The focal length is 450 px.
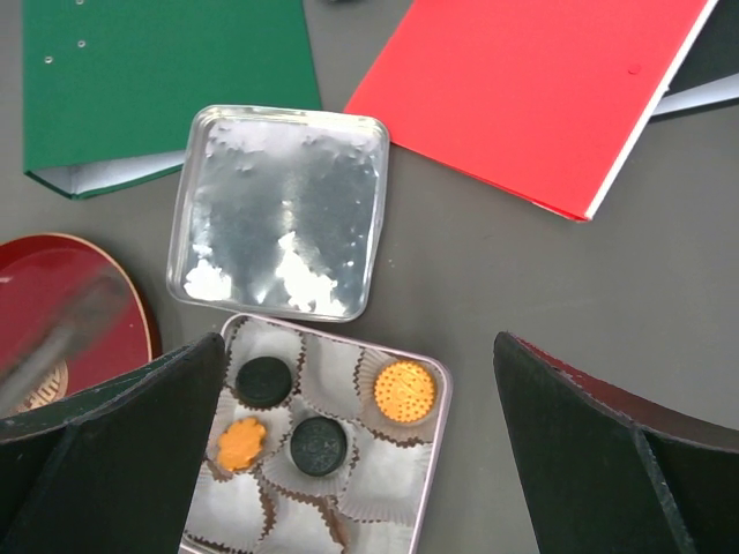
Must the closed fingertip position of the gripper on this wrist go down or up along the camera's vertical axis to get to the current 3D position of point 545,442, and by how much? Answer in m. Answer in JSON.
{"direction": "down", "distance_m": 0.019}

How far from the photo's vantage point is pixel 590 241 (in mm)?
358

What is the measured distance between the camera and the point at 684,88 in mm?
337

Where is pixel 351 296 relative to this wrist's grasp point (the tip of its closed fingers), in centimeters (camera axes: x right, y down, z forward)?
(-1.2, -0.7, 23.9)

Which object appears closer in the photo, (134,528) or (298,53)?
(134,528)

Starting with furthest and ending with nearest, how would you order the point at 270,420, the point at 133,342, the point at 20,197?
1. the point at 20,197
2. the point at 133,342
3. the point at 270,420

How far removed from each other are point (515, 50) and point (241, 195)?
26.7 centimetres

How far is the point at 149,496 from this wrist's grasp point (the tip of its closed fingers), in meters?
0.073

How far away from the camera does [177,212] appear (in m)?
0.414

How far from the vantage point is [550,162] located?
1.118ft

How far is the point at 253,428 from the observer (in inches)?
14.55

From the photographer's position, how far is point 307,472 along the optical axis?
35.3 centimetres

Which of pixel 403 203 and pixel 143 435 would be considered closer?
pixel 143 435

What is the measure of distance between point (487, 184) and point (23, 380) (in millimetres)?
494

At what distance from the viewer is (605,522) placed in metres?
0.081

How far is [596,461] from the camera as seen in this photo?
0.085 meters

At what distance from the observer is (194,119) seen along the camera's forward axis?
41.3 centimetres

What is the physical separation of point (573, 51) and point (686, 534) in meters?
0.373

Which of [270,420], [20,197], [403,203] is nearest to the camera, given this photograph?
[270,420]

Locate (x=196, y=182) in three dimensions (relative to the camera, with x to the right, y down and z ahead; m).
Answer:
(-0.160, -0.091, 0.419)

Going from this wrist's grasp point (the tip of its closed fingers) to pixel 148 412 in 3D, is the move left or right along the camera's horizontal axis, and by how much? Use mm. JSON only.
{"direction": "left", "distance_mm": 44}

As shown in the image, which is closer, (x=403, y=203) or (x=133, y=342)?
(x=403, y=203)

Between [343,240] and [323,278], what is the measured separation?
37mm

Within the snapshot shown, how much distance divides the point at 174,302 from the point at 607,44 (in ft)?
1.408

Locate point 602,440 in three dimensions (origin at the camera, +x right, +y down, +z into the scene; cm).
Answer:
(4.3, 2.9, 8.2)

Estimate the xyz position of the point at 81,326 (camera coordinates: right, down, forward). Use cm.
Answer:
(-29.0, 4.6, 45.2)

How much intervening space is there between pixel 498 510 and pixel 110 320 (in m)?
0.393
